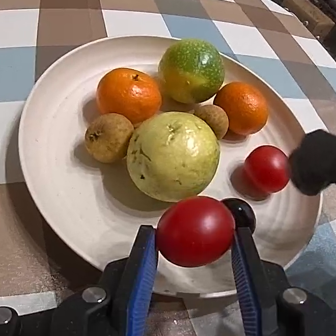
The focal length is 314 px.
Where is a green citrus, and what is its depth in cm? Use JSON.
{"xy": [192, 70], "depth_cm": 23.6}
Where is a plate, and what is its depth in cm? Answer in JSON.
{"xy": [41, 162], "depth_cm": 18.5}
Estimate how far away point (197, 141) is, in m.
0.181
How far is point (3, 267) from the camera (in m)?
0.151
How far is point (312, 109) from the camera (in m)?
0.359
